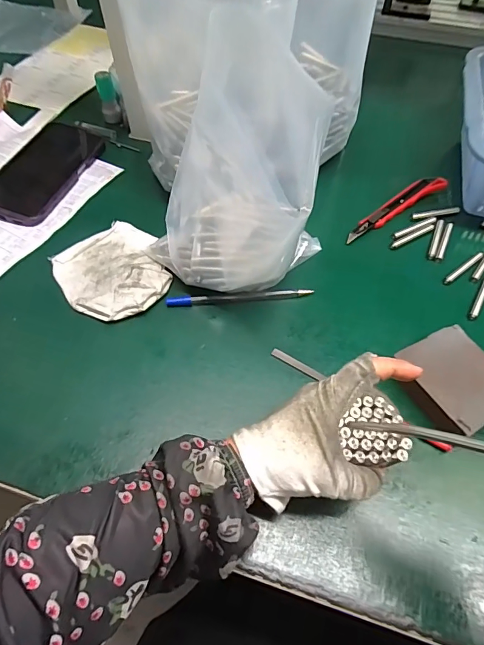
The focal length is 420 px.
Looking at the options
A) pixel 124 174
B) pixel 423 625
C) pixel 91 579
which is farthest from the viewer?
pixel 124 174

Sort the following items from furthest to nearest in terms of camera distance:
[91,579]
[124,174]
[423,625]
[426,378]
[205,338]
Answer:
1. [124,174]
2. [205,338]
3. [426,378]
4. [423,625]
5. [91,579]

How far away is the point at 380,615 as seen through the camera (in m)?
0.266

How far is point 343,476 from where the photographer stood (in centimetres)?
26.3

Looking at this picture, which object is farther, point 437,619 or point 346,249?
point 346,249

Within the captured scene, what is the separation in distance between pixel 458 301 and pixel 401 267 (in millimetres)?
65

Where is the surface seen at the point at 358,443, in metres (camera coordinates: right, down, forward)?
(0.077, 0.079, 0.273)

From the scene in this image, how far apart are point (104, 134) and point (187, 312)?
1.030ft

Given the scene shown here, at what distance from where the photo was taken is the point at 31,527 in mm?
227

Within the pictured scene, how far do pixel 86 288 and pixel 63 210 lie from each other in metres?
0.136

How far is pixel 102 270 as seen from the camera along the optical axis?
0.420m

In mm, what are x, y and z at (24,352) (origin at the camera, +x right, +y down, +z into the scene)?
(-199, 27, 381)

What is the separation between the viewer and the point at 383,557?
285mm

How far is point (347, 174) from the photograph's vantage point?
57.3 cm

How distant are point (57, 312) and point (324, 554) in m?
0.310

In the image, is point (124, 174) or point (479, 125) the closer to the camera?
point (479, 125)

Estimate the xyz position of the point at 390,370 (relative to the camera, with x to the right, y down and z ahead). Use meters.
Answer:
(0.100, 0.032, 0.280)

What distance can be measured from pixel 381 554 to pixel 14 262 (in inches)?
16.89

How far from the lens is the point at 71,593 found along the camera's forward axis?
0.216 m

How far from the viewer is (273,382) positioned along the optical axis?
35.8cm

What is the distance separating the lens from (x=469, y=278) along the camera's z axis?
0.423m

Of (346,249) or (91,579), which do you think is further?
(346,249)

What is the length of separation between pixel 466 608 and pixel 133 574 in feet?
0.698
